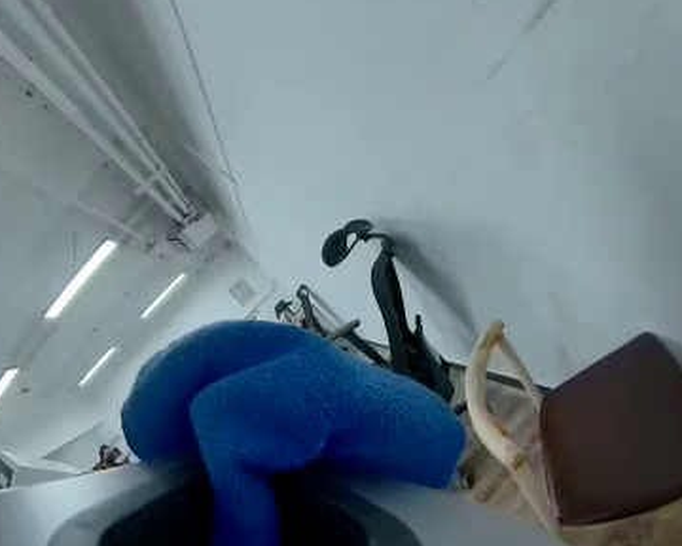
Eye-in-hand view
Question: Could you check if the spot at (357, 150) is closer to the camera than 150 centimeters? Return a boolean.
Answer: true

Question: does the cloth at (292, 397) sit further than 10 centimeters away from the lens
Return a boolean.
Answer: false

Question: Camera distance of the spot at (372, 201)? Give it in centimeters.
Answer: It's roughly 122.0 centimeters from the lens.

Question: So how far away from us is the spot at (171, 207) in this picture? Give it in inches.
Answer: About 120.0 inches from the camera.

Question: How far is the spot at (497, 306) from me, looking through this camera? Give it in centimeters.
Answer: I'd estimate 106.4 centimeters.

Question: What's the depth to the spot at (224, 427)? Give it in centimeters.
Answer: 6.7 centimeters.

